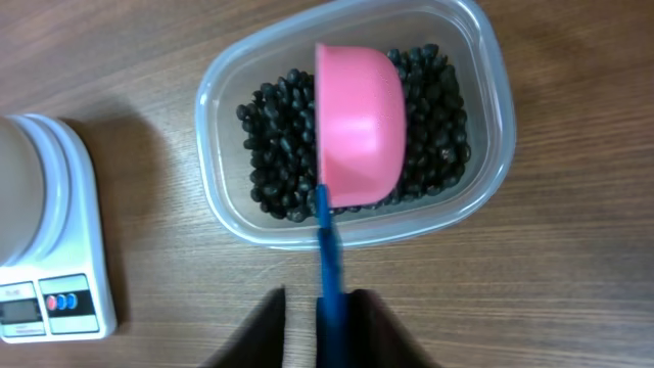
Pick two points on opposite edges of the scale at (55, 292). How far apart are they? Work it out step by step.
Physical span ~ 20.8 cm
Opposite edges: (58, 121), (58, 340)
Span in pixels = 340 - 121 = 219 px
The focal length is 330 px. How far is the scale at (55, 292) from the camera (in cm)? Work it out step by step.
Depth = focal length * physical span / span in pixels = 330 * 20.8 / 219 = 31.3 cm
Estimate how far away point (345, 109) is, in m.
0.151
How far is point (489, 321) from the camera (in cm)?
20.6
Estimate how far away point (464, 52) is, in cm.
16.0
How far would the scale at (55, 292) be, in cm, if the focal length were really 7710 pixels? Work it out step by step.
Depth = focal length * physical span / span in pixels = 7710 * 20.8 / 219 = 732.3 cm
